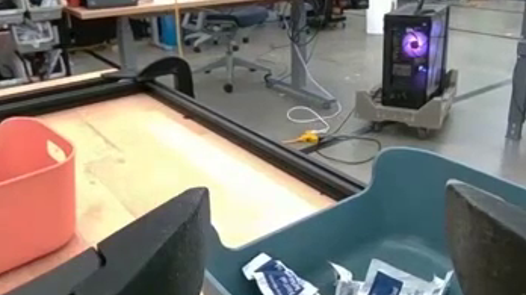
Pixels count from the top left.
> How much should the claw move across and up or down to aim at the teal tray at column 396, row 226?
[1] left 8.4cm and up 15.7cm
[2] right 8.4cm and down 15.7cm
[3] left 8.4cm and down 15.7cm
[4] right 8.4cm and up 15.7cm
2
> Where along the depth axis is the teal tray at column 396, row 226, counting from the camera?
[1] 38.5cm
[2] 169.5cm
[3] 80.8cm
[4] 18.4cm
1
